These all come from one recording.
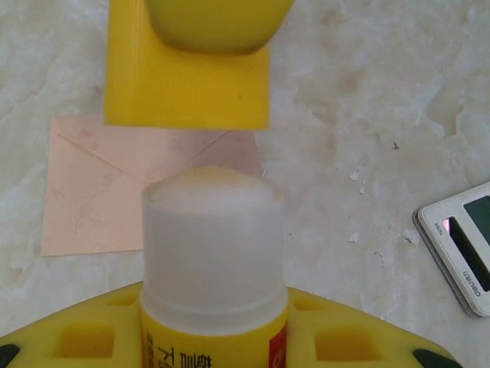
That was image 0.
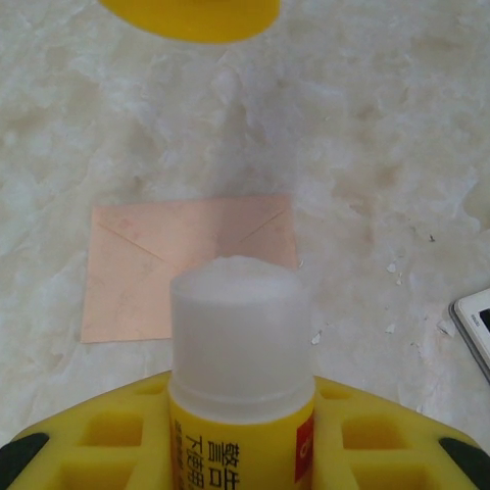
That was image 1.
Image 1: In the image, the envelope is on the left.
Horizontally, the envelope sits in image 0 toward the left.
